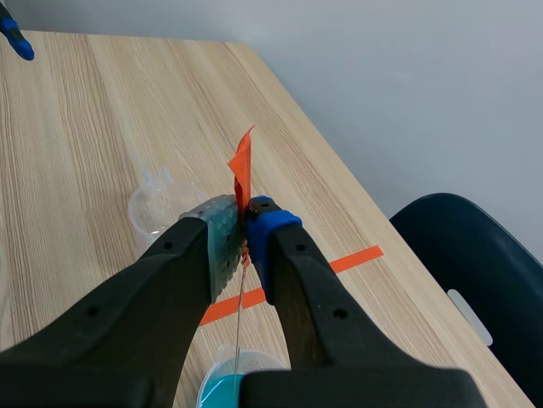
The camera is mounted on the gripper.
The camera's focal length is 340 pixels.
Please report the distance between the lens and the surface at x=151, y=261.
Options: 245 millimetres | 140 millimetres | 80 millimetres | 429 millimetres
80 millimetres
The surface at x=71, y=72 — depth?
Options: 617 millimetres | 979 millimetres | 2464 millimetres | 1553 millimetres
617 millimetres
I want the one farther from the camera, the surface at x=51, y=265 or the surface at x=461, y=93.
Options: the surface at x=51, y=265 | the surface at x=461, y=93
the surface at x=461, y=93
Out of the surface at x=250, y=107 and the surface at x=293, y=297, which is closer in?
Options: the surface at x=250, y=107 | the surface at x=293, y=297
the surface at x=293, y=297
